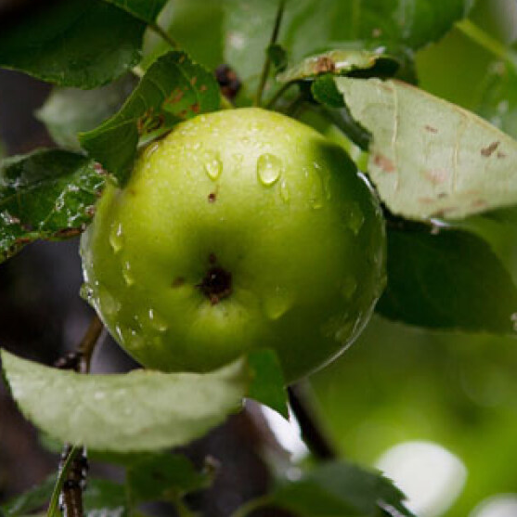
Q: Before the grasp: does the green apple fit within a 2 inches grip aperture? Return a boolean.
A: False
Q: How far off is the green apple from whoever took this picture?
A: Approx. 12.3 inches.
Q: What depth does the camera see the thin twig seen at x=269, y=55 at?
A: Approx. 13.7 inches.
